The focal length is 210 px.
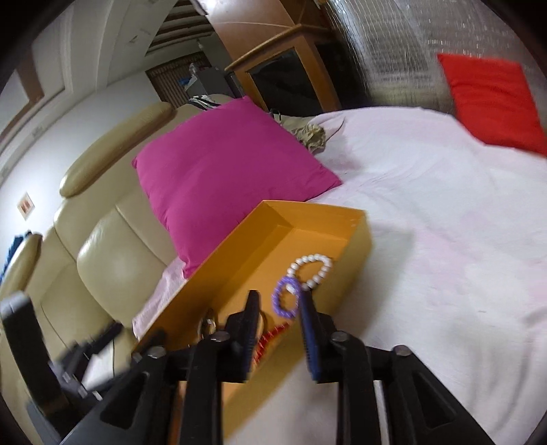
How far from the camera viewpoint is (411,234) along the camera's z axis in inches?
9.62

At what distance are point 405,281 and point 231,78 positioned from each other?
489.4 centimetres

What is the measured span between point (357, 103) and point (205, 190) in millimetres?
812

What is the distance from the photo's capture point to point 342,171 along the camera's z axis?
487mm

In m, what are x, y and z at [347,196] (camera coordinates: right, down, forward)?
(0.135, -0.084, 0.377)

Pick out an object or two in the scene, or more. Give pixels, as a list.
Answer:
- purple bracelet (285, 298)
- box (358, 219)

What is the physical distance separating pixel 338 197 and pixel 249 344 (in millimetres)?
361

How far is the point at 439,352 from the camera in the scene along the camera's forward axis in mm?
136

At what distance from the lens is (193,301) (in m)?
0.314

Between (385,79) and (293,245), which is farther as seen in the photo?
(385,79)

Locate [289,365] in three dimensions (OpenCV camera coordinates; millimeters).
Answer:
(13, 126, 188)

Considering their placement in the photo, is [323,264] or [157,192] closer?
[323,264]

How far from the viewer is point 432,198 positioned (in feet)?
0.903

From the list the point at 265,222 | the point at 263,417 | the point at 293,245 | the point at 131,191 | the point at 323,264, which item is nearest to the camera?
the point at 263,417

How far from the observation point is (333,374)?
6.5cm

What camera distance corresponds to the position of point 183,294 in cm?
30.1

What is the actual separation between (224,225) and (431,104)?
0.934 metres

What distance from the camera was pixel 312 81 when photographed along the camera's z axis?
0.627 meters
